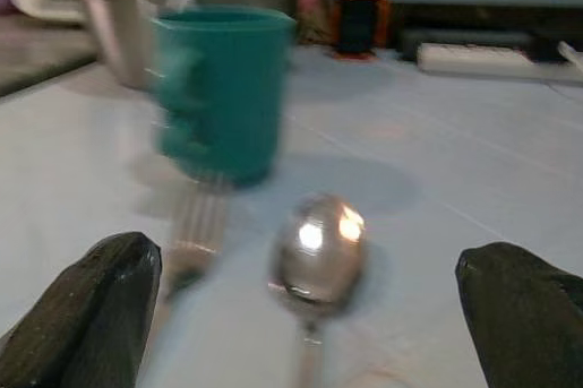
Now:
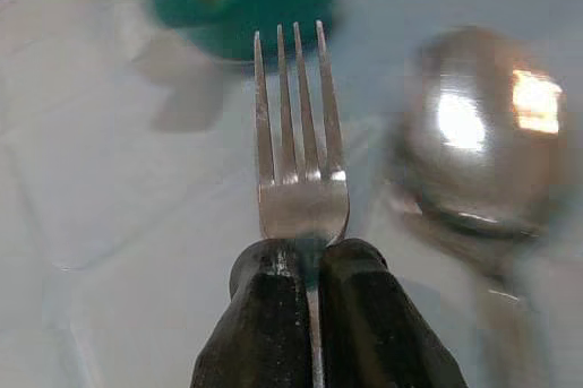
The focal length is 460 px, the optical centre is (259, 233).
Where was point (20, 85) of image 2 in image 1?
[37, 161]
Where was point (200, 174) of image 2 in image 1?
[159, 245]
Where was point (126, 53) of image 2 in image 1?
[122, 158]
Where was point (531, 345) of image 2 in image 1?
[316, 359]
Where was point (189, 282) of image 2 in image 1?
hidden
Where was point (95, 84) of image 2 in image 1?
[96, 174]
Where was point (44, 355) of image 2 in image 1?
hidden
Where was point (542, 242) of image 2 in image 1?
[340, 315]
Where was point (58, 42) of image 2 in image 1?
[71, 137]
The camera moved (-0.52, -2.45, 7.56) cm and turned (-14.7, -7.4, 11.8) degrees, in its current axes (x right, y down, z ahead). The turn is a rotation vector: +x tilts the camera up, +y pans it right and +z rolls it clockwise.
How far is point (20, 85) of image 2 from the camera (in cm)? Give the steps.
In image 1: (37, 161)
Lens distortion: small
With the camera's turn undone = (37, 161) rotated by (14.7, 7.4, -11.8) degrees = (73, 84)
Disparity in x = 73 - 20 = 53 px
Pixels from centre = 73 - 259 = -186 px
Depth = (focal length * move right - pixels from centre * move ahead) / disparity = (460 * (-0.52) - (-186) * 7.56) / 53 = (-239.2 - (-1406.16)) / 53 = 1166.96 / 53 = 22.0 cm
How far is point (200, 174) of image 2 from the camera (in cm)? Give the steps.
In image 1: (159, 245)
Lens distortion: small
With the camera's turn undone = (159, 245) rotated by (14.7, 7.4, -11.8) degrees = (211, 141)
Disparity in y = 141 - 174 = -33 px
Pixels from centre = 141 - 233 = -92 px
Depth = (focal length * move down - pixels from centre * move ahead) / disparity = (460 * (-2.45) - (-92) * 7.56) / (-33) = (-1127 - (-695.52)) / (-33) = -431.48 / (-33) = 13.1 cm
